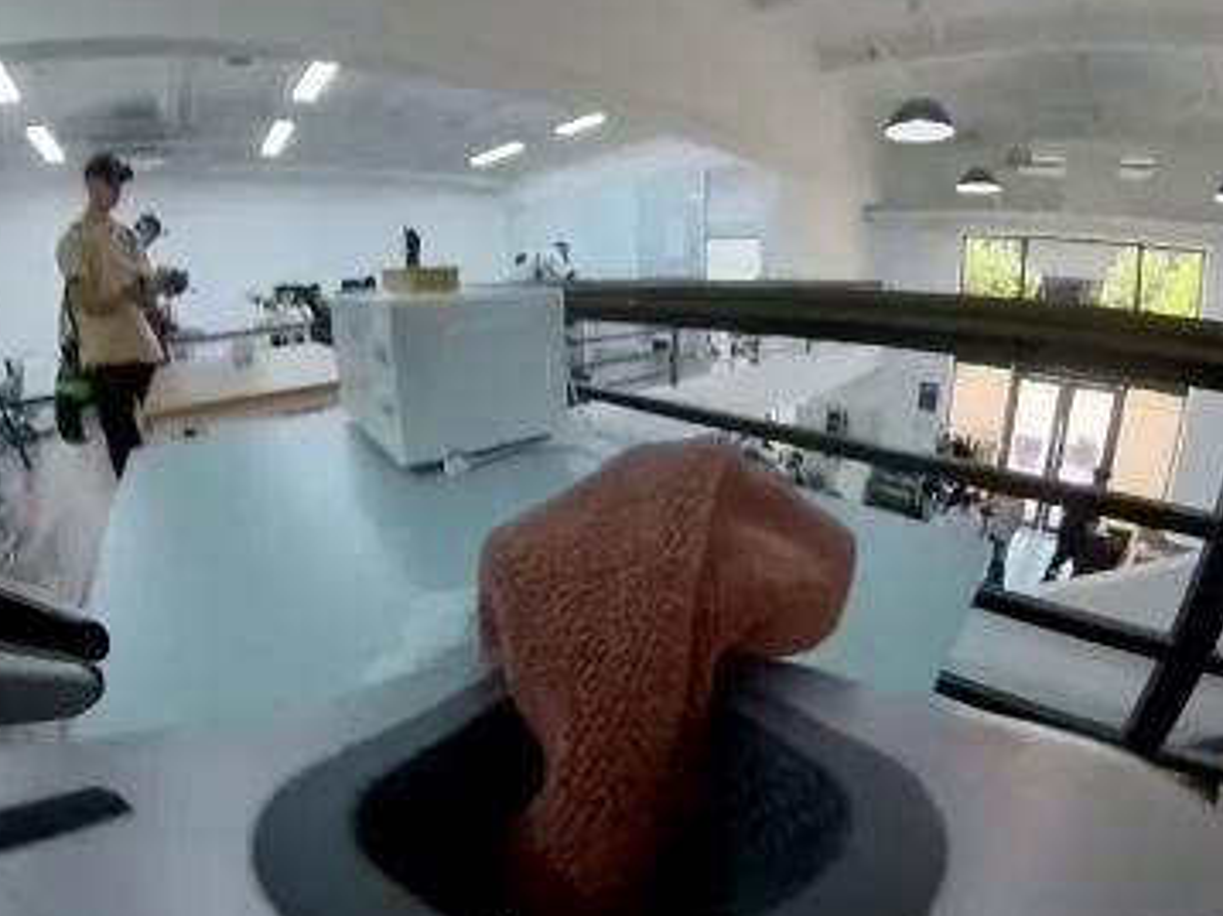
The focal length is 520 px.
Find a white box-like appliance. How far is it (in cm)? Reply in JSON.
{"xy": [438, 377], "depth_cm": 74.2}
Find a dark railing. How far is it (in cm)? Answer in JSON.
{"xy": [1036, 329], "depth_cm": 51.1}
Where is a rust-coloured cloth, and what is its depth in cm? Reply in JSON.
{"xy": [681, 558], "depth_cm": 8.4}
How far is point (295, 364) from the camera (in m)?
1.884
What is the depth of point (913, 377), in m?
6.294
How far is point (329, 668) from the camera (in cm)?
35.8
